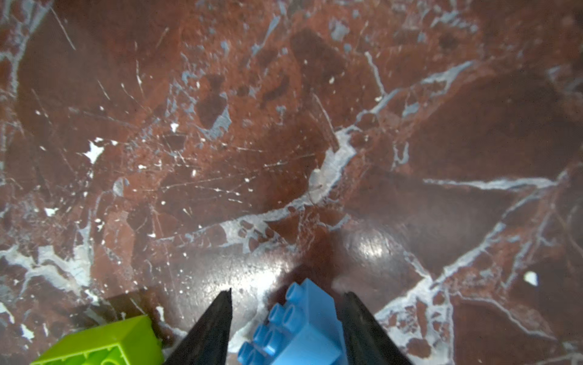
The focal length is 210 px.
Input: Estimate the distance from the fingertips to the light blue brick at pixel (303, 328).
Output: 1.4 centimeters.
